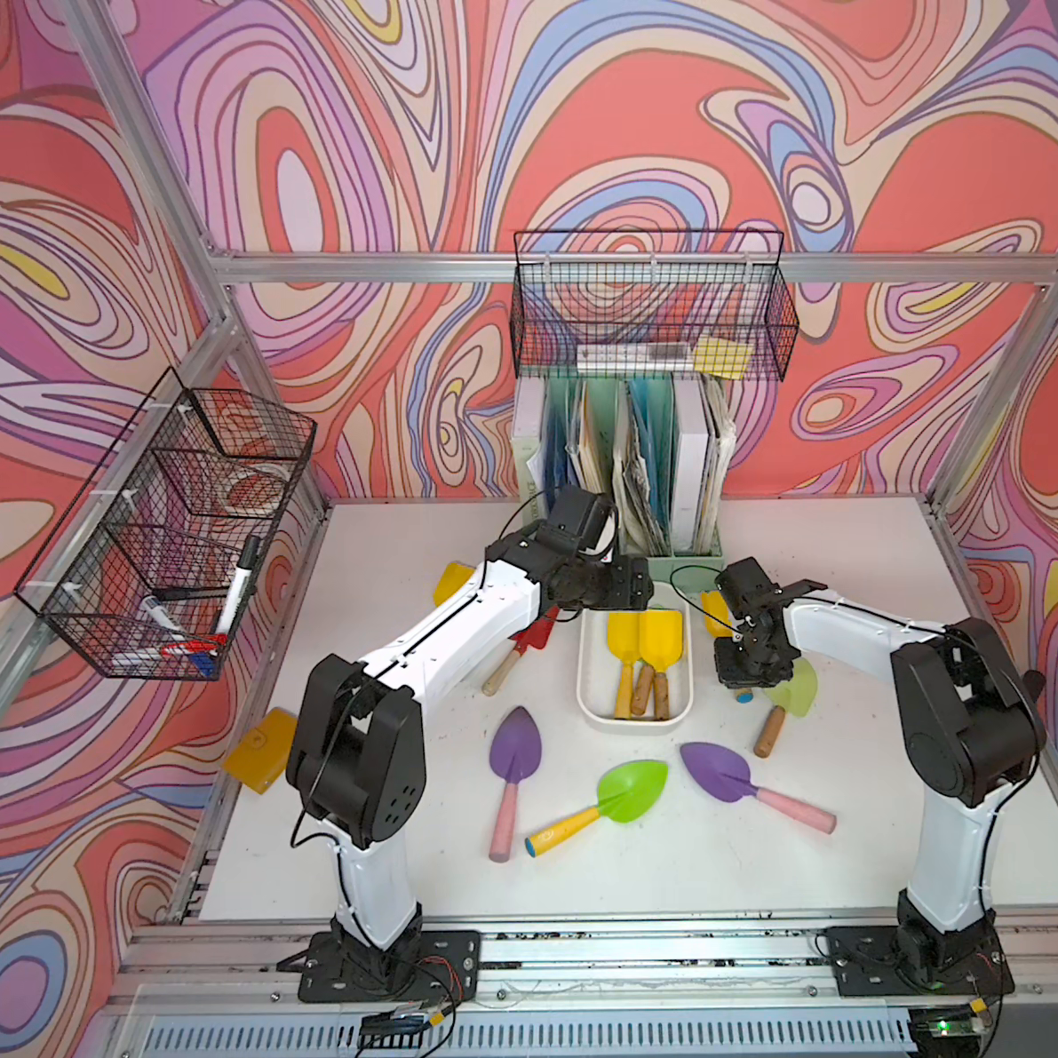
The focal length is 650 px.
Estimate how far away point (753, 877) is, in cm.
81.6
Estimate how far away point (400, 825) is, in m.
0.52
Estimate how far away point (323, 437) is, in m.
1.16
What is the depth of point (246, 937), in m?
0.78
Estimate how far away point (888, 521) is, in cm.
121.1
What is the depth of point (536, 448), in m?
0.94
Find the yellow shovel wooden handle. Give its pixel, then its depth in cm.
(662, 690), 95.8 cm
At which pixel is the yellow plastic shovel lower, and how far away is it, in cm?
(716, 619), 82.7 cm
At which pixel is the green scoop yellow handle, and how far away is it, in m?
(628, 790), 0.881 m
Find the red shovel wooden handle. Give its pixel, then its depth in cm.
(538, 636), 103.1 cm
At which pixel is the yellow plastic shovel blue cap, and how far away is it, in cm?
(454, 577), 109.1 cm
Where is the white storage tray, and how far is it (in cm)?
(596, 667), 100.1 cm
